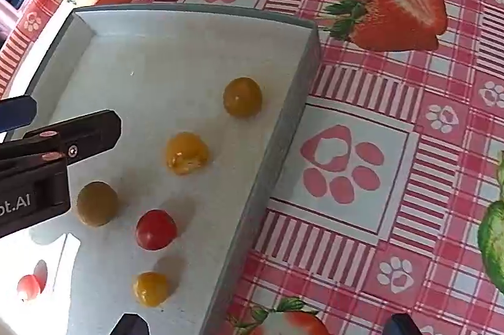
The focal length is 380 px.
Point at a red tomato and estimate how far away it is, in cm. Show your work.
Position in the image: (156, 231)
Endpoints: (139, 246), (170, 215)
Span in the image = √((170 - 139)² + (246 - 215)²) = 44 px
Real span ≈ 2.4 cm
Distance from the camera = focal length × real span / span in the image = 380 × 2.4 / 44 = 20.7 cm
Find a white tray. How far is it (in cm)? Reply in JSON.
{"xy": [159, 65], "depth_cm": 24.6}
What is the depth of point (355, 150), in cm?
20.3
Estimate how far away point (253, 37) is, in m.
0.220
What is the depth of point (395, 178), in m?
0.195
